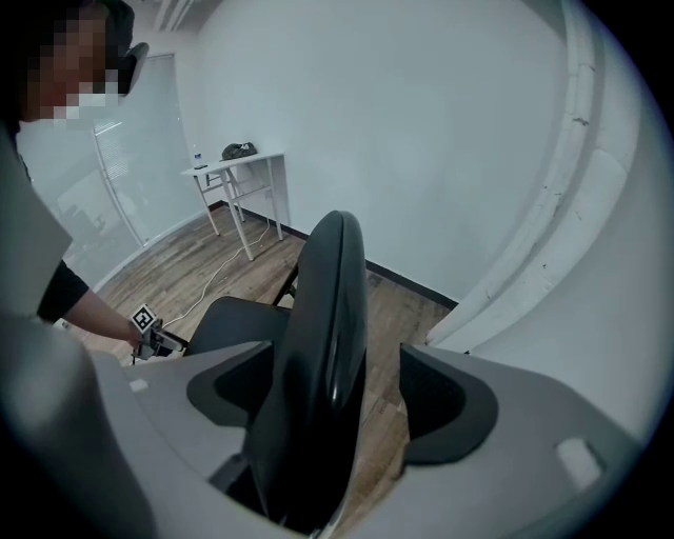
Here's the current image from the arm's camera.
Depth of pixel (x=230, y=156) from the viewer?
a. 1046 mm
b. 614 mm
a
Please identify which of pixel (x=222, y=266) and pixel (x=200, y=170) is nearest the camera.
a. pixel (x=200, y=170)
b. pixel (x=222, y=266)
a
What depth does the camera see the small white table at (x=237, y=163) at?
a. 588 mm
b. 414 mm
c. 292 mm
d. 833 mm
d
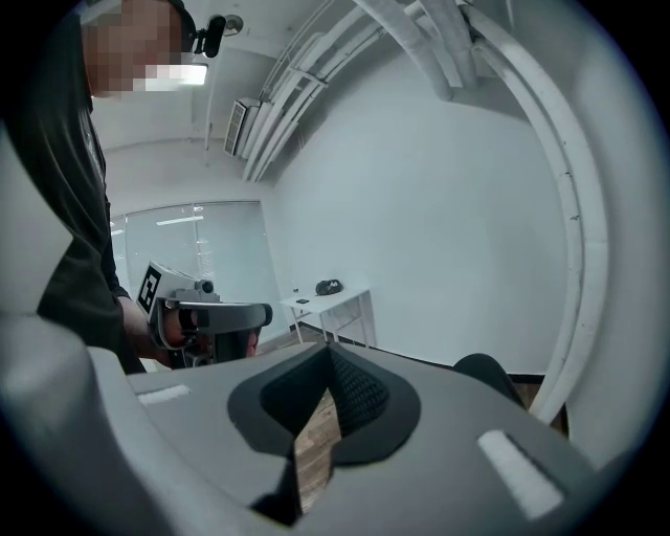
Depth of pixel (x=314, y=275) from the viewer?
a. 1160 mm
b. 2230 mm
b
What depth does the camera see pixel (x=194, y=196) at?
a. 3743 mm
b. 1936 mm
b
